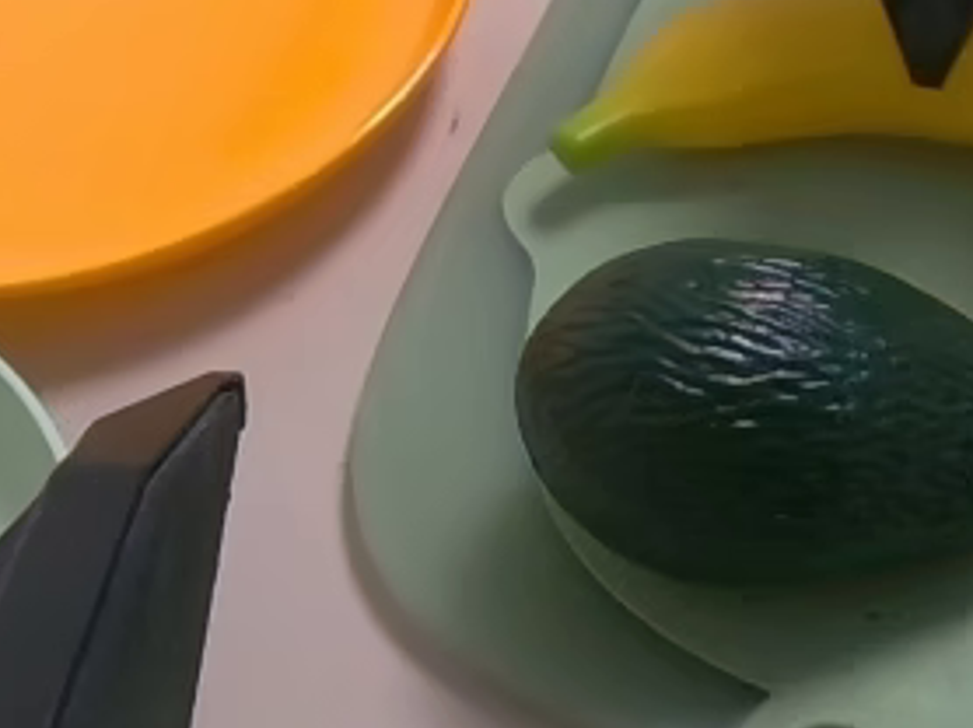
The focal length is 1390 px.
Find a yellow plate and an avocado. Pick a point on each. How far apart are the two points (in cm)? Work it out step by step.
Yellow plate: pixel (54, 36), depth ≈ 36.3 cm
Avocado: pixel (754, 414), depth ≈ 20.3 cm
Gap across the image ≈ 18.3 cm
Depth gap = 36.3 - 20.3 = 16.0 cm
Total distance = sqrt(gap across the image^2 + depth gap^2) = sqrt(18.3^2 + 16.0^2) = 24.3 cm
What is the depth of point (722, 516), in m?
0.206
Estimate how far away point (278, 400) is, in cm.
28.6
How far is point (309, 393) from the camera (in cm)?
28.7
